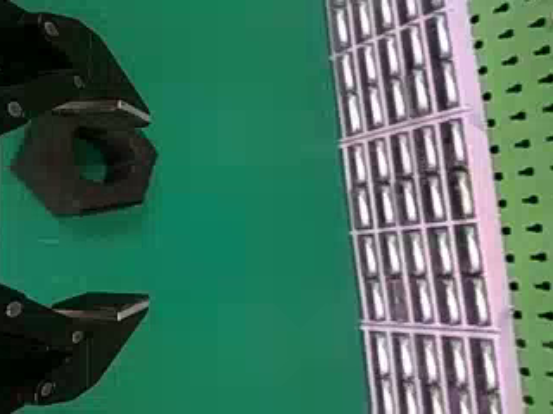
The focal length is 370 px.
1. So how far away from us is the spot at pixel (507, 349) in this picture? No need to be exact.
55 cm
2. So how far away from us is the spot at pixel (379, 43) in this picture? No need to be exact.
62 cm
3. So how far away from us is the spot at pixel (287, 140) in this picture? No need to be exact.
57 cm
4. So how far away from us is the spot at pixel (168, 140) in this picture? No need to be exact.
42 cm
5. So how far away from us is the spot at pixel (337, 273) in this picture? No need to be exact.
62 cm
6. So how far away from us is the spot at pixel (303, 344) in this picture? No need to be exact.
53 cm
